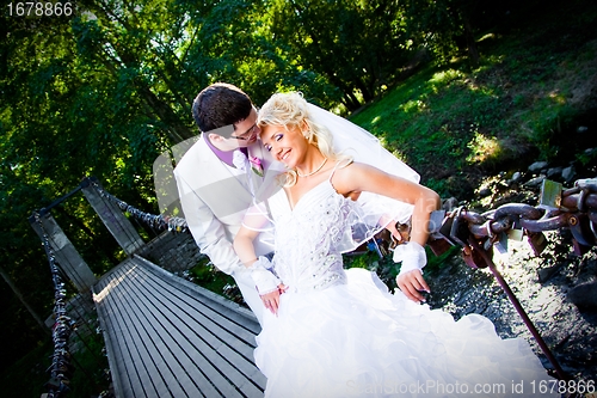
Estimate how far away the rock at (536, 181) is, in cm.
648.2
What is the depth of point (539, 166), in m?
6.88
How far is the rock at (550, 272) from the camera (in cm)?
403.5
